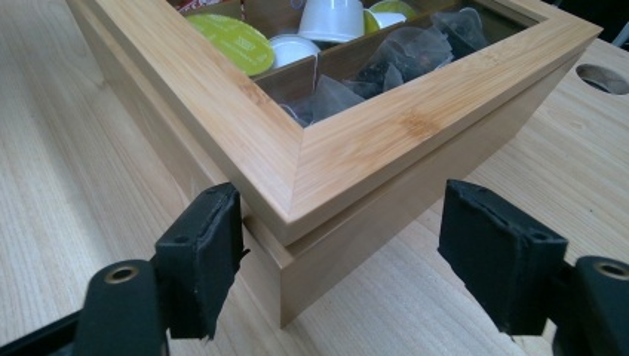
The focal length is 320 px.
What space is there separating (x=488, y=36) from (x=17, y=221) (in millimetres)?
304

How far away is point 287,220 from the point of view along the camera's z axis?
8.2 cm

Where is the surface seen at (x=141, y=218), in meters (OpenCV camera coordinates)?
(-0.096, 0.023, 0.179)

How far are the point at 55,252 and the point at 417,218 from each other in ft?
0.651

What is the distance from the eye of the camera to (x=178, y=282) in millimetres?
63

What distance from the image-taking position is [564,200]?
216mm

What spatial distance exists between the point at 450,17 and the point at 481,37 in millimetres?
24

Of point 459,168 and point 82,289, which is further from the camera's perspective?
point 459,168

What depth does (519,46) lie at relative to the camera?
15.4 centimetres

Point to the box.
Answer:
[349, 245]

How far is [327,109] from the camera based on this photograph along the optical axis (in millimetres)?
143

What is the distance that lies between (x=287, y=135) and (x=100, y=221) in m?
0.148

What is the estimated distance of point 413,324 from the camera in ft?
0.522

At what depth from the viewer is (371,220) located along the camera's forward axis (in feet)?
0.376

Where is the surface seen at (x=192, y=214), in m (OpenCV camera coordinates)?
(-0.028, 0.008, 0.073)

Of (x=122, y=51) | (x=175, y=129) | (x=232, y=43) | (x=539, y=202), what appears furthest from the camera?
(x=539, y=202)

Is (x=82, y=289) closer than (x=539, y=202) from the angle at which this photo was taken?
Yes

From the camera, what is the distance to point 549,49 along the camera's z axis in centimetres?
15.8
